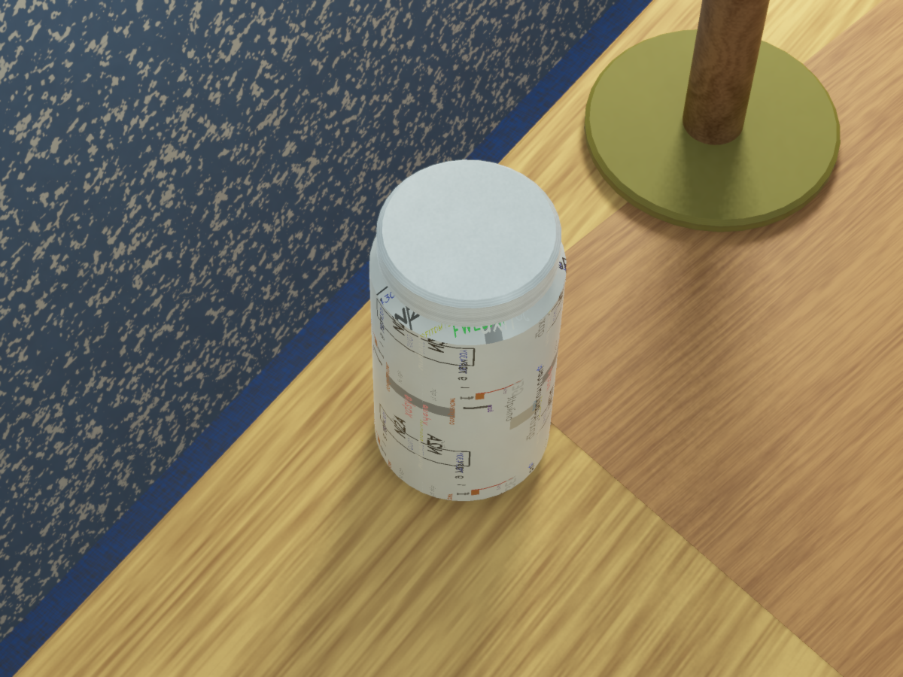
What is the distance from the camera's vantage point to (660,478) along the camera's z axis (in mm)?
782

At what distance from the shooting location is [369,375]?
807 mm

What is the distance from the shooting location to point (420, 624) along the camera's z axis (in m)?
0.747

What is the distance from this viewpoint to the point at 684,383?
2.648 feet

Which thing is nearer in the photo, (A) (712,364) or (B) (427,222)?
(B) (427,222)

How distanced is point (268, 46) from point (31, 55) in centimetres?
23.9

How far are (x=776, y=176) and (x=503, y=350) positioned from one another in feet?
0.725

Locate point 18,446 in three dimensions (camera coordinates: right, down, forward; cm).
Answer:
(-27.6, 6.9, 128.5)

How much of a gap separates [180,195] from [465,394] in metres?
0.621

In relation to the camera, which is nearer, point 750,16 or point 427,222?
point 427,222

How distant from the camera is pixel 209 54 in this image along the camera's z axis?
1.228m

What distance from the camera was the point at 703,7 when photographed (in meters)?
0.811

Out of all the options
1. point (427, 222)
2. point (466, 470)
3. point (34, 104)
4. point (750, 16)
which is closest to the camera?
point (427, 222)

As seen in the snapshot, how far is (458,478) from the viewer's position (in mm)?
754

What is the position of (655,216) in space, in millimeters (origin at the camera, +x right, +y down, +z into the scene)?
(86, -52, 850)

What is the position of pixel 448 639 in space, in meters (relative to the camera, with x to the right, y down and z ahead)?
(-0.001, 0.111, 0.743)

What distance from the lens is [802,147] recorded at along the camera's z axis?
0.866m

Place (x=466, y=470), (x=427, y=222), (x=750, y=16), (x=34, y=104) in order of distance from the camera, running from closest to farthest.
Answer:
(x=427, y=222)
(x=466, y=470)
(x=750, y=16)
(x=34, y=104)

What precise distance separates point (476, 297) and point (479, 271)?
10 mm

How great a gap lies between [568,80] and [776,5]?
2.591ft

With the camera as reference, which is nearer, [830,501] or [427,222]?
[427,222]

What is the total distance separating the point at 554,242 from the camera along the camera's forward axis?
679 millimetres

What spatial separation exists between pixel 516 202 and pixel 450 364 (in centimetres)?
6.0
